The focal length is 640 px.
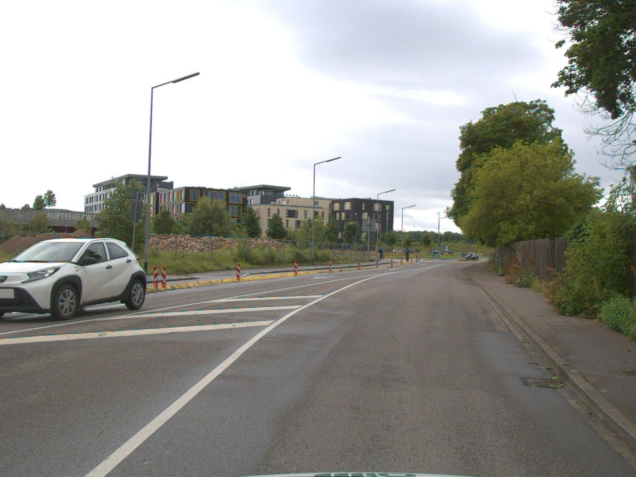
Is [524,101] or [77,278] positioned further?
[524,101]

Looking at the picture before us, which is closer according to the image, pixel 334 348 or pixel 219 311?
pixel 334 348

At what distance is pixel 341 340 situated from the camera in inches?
413

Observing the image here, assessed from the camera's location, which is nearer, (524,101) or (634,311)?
(634,311)

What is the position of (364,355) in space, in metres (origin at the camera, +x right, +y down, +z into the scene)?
(0.68, 1.61, 9.24)

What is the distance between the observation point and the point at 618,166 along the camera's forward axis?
26.8 m

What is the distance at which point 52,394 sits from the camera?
20.0ft

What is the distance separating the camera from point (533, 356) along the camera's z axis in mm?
9702

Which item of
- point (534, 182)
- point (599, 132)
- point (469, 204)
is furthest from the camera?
point (469, 204)

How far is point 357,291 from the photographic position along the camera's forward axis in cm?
2188

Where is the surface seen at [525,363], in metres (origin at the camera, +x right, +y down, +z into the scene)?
(3.00, 1.72, 9.20)

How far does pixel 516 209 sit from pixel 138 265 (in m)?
30.2

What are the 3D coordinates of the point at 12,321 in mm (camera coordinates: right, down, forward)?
(-5452, 1419, 11585)

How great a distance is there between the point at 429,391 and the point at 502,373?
70.6 inches

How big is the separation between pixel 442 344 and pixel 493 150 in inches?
1422

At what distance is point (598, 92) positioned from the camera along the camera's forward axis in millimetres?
27735

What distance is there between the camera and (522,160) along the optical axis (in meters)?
41.7

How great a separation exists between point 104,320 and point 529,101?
56524mm

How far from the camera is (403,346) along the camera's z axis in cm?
1025

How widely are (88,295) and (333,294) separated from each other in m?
9.16

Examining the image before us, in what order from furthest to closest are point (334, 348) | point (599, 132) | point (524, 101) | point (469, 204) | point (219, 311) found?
1. point (524, 101)
2. point (469, 204)
3. point (599, 132)
4. point (219, 311)
5. point (334, 348)

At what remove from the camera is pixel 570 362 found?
858cm

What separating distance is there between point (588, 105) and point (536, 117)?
23790mm
